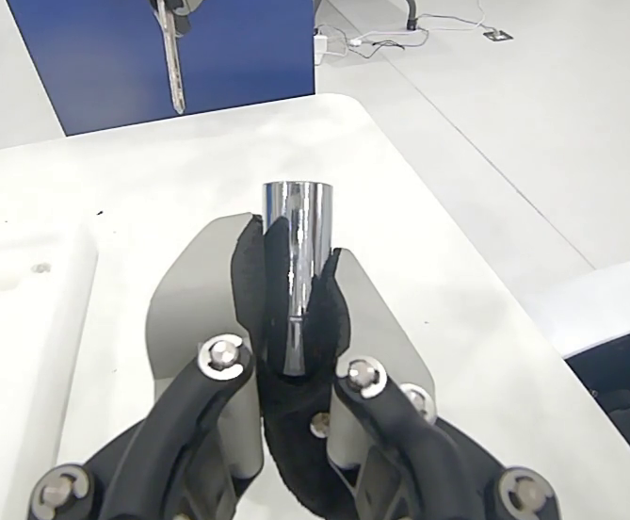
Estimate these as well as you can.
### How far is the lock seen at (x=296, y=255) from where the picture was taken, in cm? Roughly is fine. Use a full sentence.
The range from the camera to the lock seen at (x=296, y=255) is 12 cm.

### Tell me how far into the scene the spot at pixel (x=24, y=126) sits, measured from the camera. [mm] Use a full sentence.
Measured from the camera, the spot at pixel (x=24, y=126) is 1870 mm away.

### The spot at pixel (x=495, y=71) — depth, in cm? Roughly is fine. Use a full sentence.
Measured from the camera, the spot at pixel (x=495, y=71) is 218 cm away.

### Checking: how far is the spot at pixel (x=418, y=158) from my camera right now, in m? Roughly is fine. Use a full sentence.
Measured from the camera, the spot at pixel (x=418, y=158) is 1.68 m away.

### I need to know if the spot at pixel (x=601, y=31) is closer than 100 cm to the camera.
nope

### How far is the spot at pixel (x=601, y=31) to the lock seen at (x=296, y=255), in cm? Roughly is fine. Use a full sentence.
The Euclidean distance from the spot at pixel (x=601, y=31) to the lock seen at (x=296, y=255) measures 317 cm.

